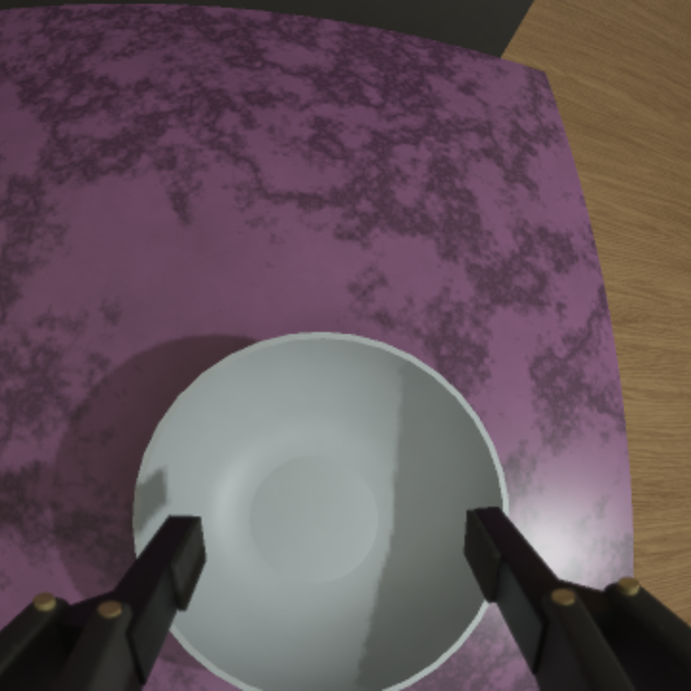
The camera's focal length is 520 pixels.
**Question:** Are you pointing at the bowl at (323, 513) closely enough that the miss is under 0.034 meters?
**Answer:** no

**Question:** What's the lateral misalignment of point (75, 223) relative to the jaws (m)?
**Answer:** left by 0.154

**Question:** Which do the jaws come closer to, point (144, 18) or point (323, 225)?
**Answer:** point (323, 225)

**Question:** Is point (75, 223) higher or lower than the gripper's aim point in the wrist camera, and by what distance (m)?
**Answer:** up by 0.104

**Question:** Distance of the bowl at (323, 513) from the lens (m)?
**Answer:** 0.250

